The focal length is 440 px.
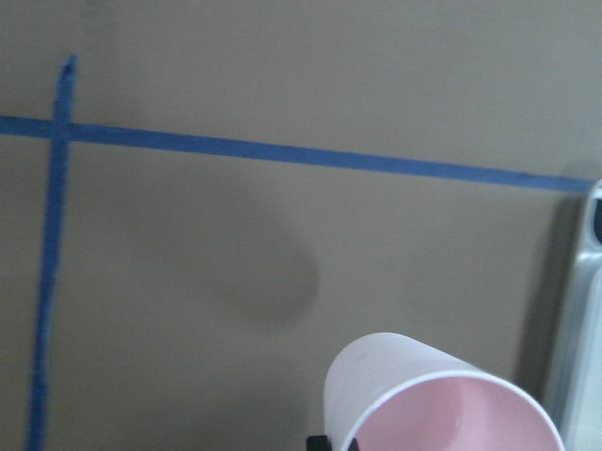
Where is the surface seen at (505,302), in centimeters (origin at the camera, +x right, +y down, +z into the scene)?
(14.3, 5.2, 30.6)

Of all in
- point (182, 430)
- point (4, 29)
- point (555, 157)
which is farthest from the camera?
point (555, 157)

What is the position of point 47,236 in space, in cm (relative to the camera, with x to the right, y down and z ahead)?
(-14.0, 0.5, 24.0)

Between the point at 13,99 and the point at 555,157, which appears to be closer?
the point at 13,99

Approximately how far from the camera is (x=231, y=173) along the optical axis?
259 mm

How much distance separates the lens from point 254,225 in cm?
26.4

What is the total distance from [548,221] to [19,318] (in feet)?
1.121

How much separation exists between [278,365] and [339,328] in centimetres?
4.5

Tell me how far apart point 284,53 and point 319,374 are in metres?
0.200

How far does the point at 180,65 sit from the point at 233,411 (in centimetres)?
20.8

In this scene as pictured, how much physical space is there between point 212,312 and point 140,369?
2.05 inches

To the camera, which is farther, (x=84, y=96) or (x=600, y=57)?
(x=600, y=57)

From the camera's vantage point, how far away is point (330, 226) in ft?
0.901

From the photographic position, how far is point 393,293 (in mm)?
287

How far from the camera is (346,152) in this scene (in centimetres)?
27.3

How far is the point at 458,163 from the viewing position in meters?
0.290

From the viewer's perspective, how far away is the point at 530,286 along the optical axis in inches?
12.19

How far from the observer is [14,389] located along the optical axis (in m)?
0.243

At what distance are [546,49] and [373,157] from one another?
0.145m

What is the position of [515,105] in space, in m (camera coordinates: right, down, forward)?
(0.145, -0.083, 0.296)

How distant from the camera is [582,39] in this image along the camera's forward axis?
30.3cm

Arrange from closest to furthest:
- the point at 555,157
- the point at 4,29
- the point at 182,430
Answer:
the point at 4,29, the point at 182,430, the point at 555,157

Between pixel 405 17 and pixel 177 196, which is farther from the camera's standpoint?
pixel 405 17
